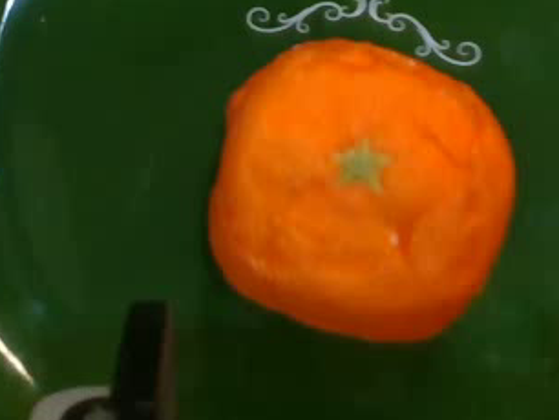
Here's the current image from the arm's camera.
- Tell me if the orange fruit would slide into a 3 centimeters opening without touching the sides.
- no
